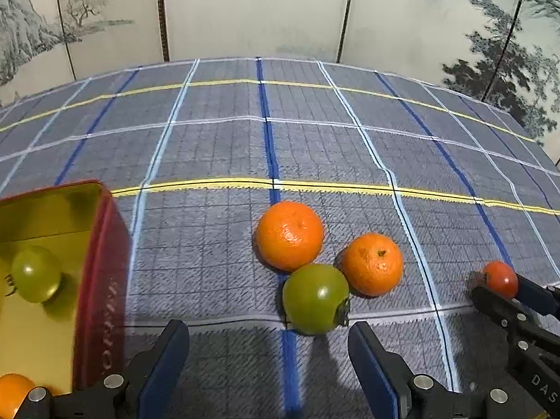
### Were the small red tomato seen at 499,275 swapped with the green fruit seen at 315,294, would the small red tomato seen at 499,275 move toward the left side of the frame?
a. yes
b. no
a. yes

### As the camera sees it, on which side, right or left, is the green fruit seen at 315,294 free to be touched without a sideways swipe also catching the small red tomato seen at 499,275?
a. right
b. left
b. left

